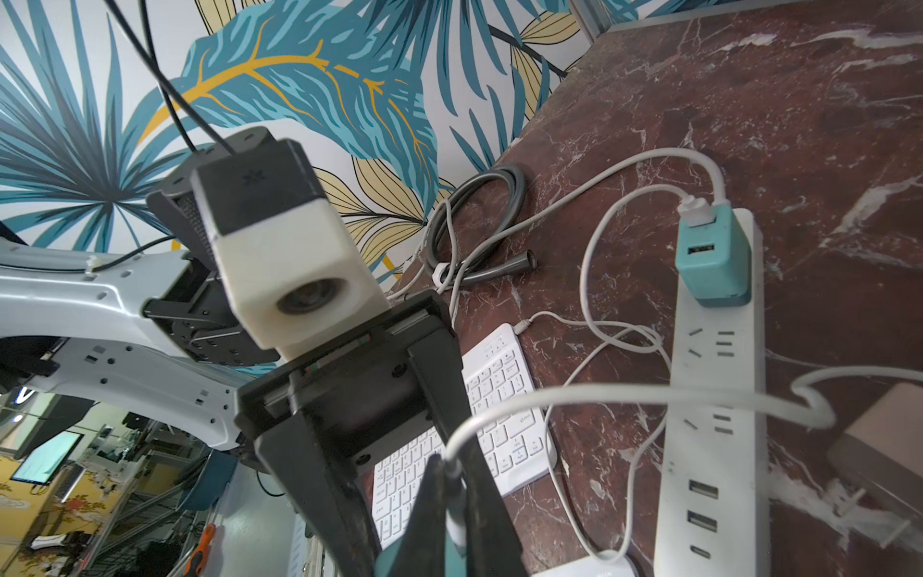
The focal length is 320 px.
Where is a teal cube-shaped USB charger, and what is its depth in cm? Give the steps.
Position in the image: (713, 247)
Endpoints: (713, 206), (713, 307)
Span in the image = 307 − 206 = 101 px
Actual span ≈ 5.8 cm
Depth = focal length × actual span ÷ span in the image = 320 × 5.8 ÷ 101 = 18.4 cm
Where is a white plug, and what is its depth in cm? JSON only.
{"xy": [693, 209], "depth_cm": 18.1}
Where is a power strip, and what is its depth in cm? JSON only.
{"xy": [713, 515], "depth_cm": 16.2}
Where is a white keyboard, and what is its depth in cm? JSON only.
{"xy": [495, 371], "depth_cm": 34.6}
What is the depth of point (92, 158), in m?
0.520
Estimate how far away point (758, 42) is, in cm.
30.7
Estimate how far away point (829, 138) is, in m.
0.227
